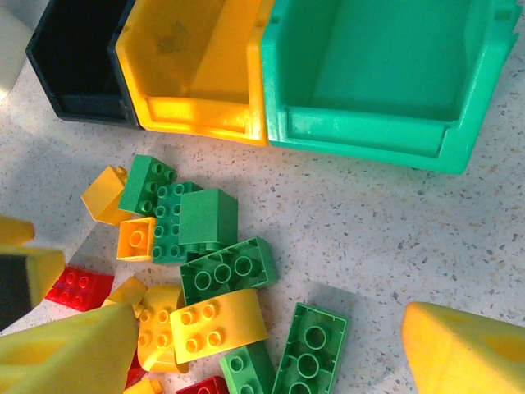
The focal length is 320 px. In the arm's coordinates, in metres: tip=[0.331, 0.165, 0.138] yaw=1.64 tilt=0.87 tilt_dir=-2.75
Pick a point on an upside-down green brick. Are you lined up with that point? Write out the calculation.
Upside-down green brick: pixel (311, 349)
Where the gripper would land if lowered vertically: (331, 317)
Offset right in the image: about -0.014 m
Offset up in the image: about -0.018 m
Image right, in the arm's axes = (cos(yaw), sin(yaw)) = (cos(1.64), sin(1.64)) = (-0.069, 0.998)
Image up, in the arm's axes = (-sin(yaw), cos(yaw)) = (-0.998, -0.069)
Move = offset right * image right + offset up * image up = -0.014 * (-0.069, 0.998) + (-0.018) * (-0.998, -0.069) = (0.019, -0.013) m
Target = tip + move = (0.331, 0.165) + (0.019, -0.013) = (0.350, 0.152) m
Distance to move = sqrt(0.019^2 + (-0.013)^2) = 0.023 m
Lined up (within 0.02 m)? 0.023 >= 0.02, so no
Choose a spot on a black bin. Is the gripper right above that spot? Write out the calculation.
Black bin: pixel (75, 107)
Where the gripper would land if lowered vertically: (331, 317)
Offset right in the image: about -0.229 m
Offset up in the image: about 0.193 m
Image right, in the arm's axes = (cos(yaw), sin(yaw)) = (cos(1.64), sin(1.64)) = (-0.069, 0.998)
Image up, in the arm's axes = (-sin(yaw), cos(yaw)) = (-0.998, -0.069)
Move = offset right * image right + offset up * image up = -0.229 * (-0.069, 0.998) + 0.193 * (-0.998, -0.069) = (-0.177, -0.242) m
Target = tip + move = (0.331, 0.165) + (-0.177, -0.242) = (0.154, -0.077) m
Distance to move = sqrt((-0.177)^2 + (-0.242)^2) = 0.300 m
Lined up (within 0.02 m)? 0.300 >= 0.02, so no
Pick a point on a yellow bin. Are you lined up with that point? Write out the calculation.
Yellow bin: pixel (198, 123)
Where the gripper would land if lowered vertically: (331, 317)
Offset right in the image: about -0.087 m
Offset up in the image: about 0.140 m
Image right, in the arm's axes = (cos(yaw), sin(yaw)) = (cos(1.64), sin(1.64)) = (-0.069, 0.998)
Image up, in the arm's axes = (-sin(yaw), cos(yaw)) = (-0.998, -0.069)
Move = offset right * image right + offset up * image up = -0.087 * (-0.069, 0.998) + 0.140 * (-0.998, -0.069) = (-0.134, -0.096) m
Target = tip + move = (0.331, 0.165) + (-0.134, -0.096) = (0.197, 0.069) m
Distance to move = sqrt((-0.134)^2 + (-0.096)^2) = 0.165 m
Lined up (within 0.02 m)? 0.165 >= 0.02, so no
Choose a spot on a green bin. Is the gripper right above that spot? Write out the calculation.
Green bin: pixel (361, 135)
Where the gripper would land if lowered vertically: (331, 317)
Offset right in the image: about 0.030 m
Offset up in the image: about 0.102 m
Image right, in the arm's axes = (cos(yaw), sin(yaw)) = (cos(1.64), sin(1.64)) = (-0.069, 0.998)
Image up, in the arm's axes = (-sin(yaw), cos(yaw)) = (-0.998, -0.069)
Move = offset right * image right + offset up * image up = 0.030 * (-0.069, 0.998) + 0.102 * (-0.998, -0.069) = (-0.104, 0.023) m
Target = tip + move = (0.331, 0.165) + (-0.104, 0.023) = (0.227, 0.188) m
Distance to move = sqrt((-0.104)^2 + 0.023^2) = 0.107 m
Lined up (within 0.02 m)? 0.107 >= 0.02, so no
